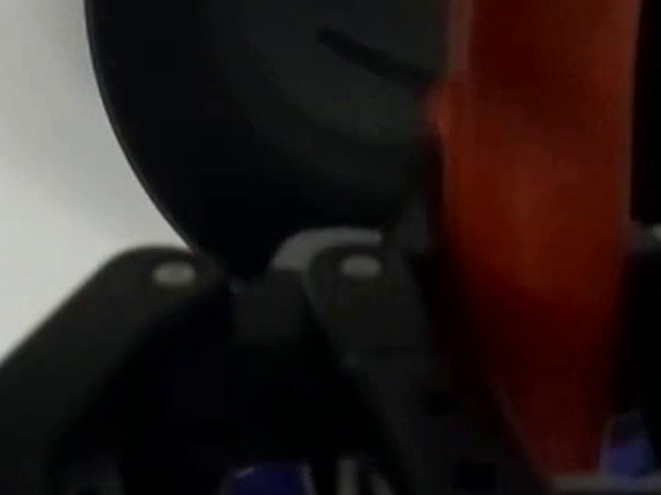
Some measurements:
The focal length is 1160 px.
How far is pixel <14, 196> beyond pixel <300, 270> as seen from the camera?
8.8 inches.

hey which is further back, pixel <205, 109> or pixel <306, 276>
Pixel <205, 109>.

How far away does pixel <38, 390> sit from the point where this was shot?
4.1 inches.

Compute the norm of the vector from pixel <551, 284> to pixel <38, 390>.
2.4 inches.

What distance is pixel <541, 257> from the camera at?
5.3 inches.

